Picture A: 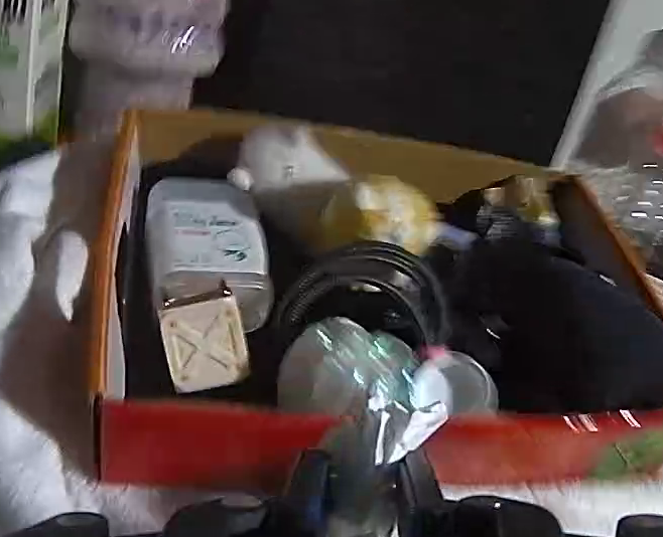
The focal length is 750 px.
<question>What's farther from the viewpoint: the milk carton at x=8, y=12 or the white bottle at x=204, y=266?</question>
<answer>The milk carton</answer>
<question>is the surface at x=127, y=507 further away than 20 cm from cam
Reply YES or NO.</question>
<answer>YES</answer>
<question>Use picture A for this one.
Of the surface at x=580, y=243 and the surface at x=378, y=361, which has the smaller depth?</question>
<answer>The surface at x=378, y=361</answer>
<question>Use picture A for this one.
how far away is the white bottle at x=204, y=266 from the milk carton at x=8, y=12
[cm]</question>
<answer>About 23 cm</answer>
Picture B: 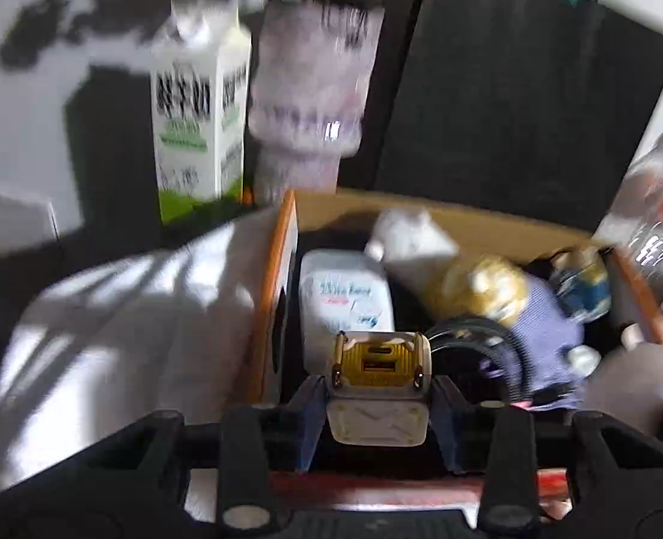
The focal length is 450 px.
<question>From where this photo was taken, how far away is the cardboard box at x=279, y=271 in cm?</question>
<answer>About 30 cm</answer>
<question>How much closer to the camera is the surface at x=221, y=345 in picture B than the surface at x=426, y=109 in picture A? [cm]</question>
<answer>26 cm</answer>
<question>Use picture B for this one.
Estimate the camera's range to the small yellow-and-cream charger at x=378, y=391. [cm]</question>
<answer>About 13 cm</answer>
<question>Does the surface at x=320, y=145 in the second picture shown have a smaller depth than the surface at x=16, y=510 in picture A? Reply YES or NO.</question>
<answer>NO</answer>
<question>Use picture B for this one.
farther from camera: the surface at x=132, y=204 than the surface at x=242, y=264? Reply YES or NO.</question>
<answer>YES</answer>
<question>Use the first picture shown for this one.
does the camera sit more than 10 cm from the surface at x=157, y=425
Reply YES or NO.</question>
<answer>YES</answer>
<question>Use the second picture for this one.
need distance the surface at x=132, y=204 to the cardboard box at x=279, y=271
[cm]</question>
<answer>About 48 cm</answer>
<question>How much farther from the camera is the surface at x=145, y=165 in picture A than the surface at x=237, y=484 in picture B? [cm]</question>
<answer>39 cm</answer>
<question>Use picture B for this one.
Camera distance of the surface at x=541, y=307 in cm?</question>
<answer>About 36 cm</answer>
